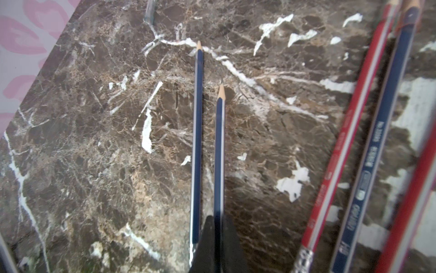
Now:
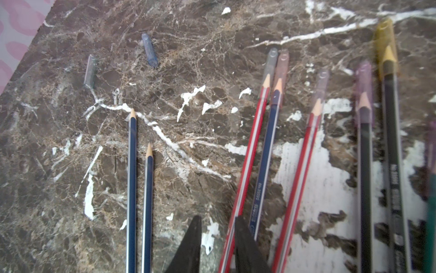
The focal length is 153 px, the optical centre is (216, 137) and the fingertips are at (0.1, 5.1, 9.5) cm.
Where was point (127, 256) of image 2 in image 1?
[192, 192]
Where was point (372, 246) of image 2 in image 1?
out of view
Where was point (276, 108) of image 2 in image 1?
[411, 30]
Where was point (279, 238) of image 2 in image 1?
[404, 193]
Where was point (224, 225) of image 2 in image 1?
[316, 171]
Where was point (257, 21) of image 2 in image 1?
out of view
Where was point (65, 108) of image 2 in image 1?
[122, 45]
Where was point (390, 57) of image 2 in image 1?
out of view
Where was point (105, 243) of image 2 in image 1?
[164, 177]
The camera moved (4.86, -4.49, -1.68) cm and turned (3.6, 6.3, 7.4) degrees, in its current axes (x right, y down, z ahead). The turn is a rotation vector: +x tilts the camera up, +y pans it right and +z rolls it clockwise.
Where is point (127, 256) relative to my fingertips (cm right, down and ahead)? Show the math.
In image 1: (192, 192)
Lens distortion: small
Corrected for the turn = (192, 192) rotated by (-3.6, -6.3, -7.4) degrees = (182, 208)
Shift in x = 182 - 127 = 55 px
Pixels from centre = 182 - 216 = -34 px
Depth = (focal length * move right - pixels from centre * move ahead) / shift = (153 * 4.86 - (-34) * (-1.68)) / 55 = (743.58 - 57.12) / 55 = 686.46 / 55 = 12.5 cm
Right of the camera: about -7.3 cm
Down from the camera: about 9.1 cm
Offset = (right, down, depth) - fingertips = (-7.3, 9.1, 12.5) - (0.1, 5.1, 9.5) = (-7.4, 4.0, 3.0) cm
Between the fingers? no
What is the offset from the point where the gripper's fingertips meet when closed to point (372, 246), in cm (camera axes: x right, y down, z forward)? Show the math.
In image 1: out of view, so can't triangulate
Depth by eye: about 8.8 cm
Right of the camera: about 9.1 cm
Down from the camera: about 5.9 cm
Offset = (right, down, depth) - fingertips = (9.1, 5.9, 8.8) - (0.1, 5.1, 9.5) = (9.0, 0.8, -0.7) cm
Between the fingers? no
